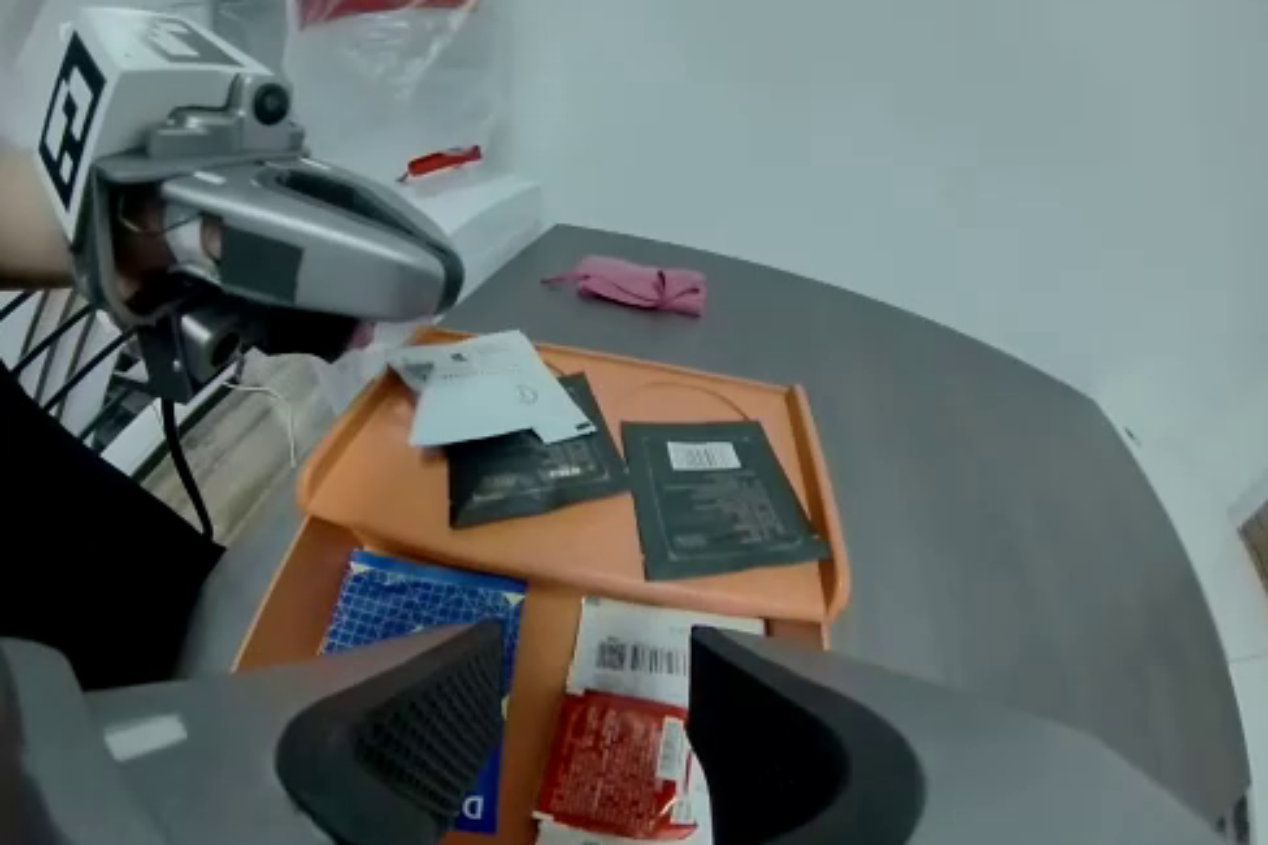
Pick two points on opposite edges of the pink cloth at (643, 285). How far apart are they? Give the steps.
True span ≈ 17.1 cm
Opposite edges: (563, 272), (704, 296)
Span in the image = sqrt((704 - 563)^2 + (296 - 272)^2) = 143 px
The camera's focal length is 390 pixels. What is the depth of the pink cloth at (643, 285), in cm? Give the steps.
Depth = focal length * true span / span in the image = 390 * 17.1 / 143 = 46.6 cm
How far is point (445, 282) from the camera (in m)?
0.114
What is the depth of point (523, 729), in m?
0.152
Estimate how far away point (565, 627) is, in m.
0.186
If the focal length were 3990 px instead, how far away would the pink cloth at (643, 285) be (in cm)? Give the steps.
Depth = focal length * true span / span in the image = 3990 * 17.1 / 143 = 477.1 cm
